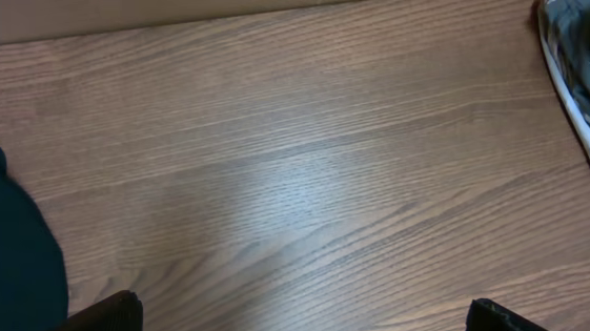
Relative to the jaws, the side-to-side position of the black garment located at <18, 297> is 26.7 cm left.
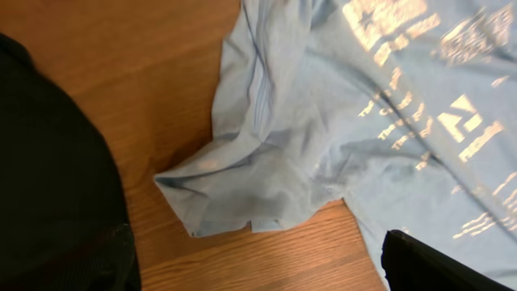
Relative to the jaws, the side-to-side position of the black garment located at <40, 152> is 22.7 cm left.
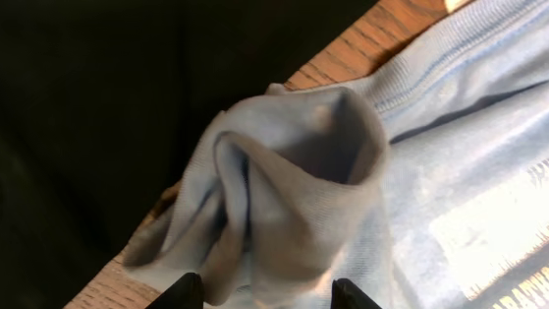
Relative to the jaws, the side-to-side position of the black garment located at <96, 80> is 6.3 cm left.
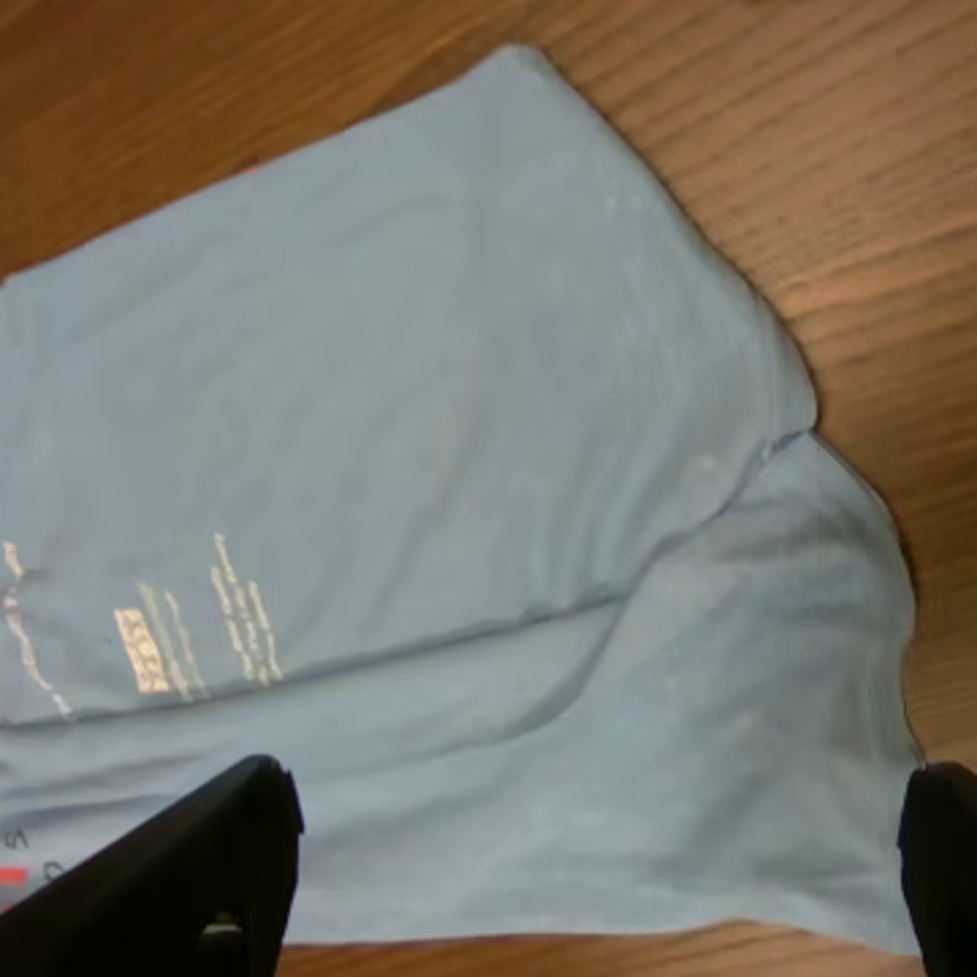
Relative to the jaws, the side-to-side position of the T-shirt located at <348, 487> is 10.1 cm left.
